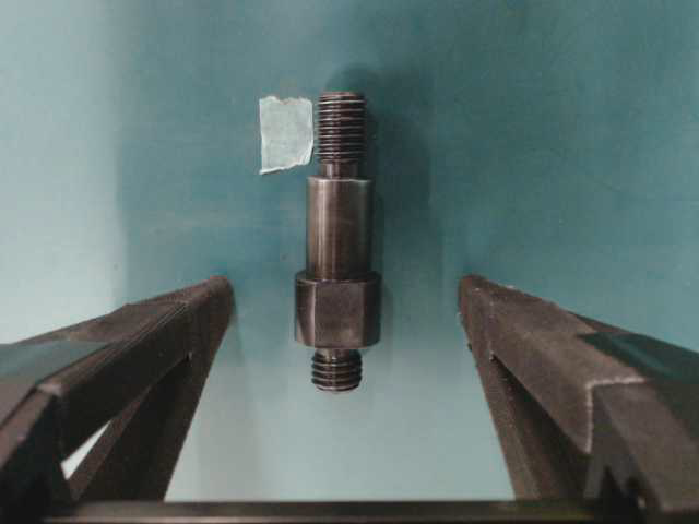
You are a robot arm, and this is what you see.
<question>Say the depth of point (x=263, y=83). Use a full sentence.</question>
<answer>Point (x=263, y=83) appears at a camera distance of 6.2 inches.</answer>
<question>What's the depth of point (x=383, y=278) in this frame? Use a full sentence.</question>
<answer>Point (x=383, y=278) sits 6.7 inches from the camera.</answer>
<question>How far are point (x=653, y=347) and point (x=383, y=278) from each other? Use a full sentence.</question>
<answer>The Euclidean distance from point (x=653, y=347) to point (x=383, y=278) measures 3.1 inches.</answer>
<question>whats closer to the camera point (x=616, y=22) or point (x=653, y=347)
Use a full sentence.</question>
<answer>In the comparison between point (x=616, y=22) and point (x=653, y=347), the closer to the camera is point (x=653, y=347).</answer>
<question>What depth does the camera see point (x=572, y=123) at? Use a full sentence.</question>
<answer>The camera is separated from point (x=572, y=123) by 6.4 inches.</answer>
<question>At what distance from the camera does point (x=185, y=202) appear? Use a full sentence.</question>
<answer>The z-distance from the camera to point (x=185, y=202) is 6.4 inches.</answer>
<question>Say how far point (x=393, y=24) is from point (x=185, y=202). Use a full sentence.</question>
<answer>The straight-line distance between point (x=393, y=24) and point (x=185, y=202) is 2.4 inches.</answer>
